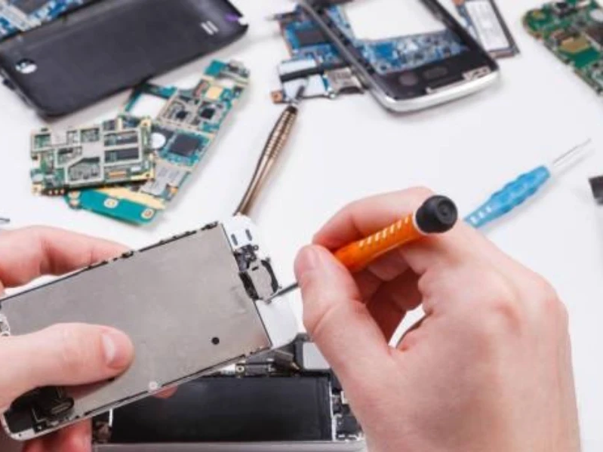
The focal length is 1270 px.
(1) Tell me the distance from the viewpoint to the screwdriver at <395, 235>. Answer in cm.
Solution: 46.7
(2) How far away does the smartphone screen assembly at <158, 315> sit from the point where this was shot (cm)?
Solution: 52.3
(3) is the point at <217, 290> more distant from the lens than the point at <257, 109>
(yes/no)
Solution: no
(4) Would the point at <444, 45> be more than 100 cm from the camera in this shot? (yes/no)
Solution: no
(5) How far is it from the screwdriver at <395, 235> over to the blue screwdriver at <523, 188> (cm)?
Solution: 19.8
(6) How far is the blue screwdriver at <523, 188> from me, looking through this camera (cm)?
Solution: 64.5
